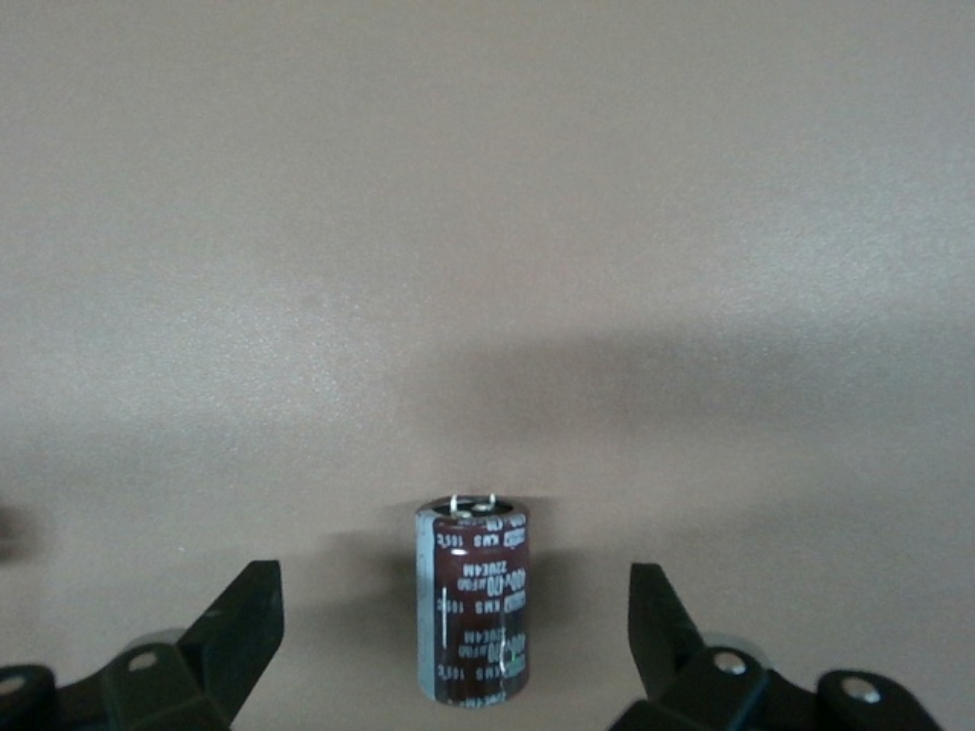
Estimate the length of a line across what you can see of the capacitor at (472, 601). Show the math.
Real size: about 2.7 cm
Opposite edges: (418, 601), (526, 601)
Apparent size = 526 - 418 = 108 px
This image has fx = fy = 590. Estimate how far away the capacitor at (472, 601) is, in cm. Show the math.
Distance = focal length * real size / apparent size = 590 * 2.7 / 108 = 14.8 cm
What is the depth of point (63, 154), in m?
0.17
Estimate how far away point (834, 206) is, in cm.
16.9
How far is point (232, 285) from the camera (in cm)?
17.3
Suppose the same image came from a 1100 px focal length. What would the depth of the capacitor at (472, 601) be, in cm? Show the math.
Distance = focal length * real size / apparent size = 1100 * 2.7 / 108 = 27.5 cm
